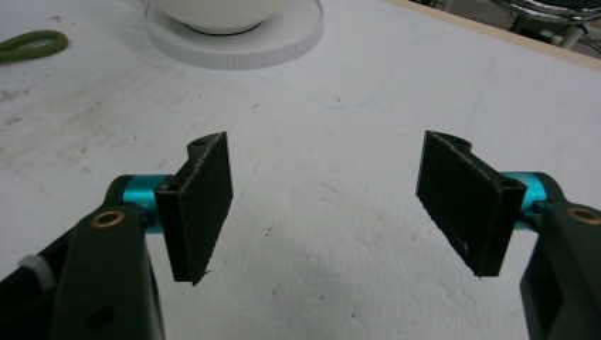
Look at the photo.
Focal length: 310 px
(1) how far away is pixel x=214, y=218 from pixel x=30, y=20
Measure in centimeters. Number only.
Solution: 32.9
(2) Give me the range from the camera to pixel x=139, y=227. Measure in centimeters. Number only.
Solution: 6.7
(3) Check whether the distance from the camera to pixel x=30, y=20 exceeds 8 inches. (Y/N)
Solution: Y.
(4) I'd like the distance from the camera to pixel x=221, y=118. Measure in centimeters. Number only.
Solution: 21.4
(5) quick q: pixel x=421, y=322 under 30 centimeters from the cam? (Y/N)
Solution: Y.
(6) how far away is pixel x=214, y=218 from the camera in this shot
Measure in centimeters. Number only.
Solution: 9.5
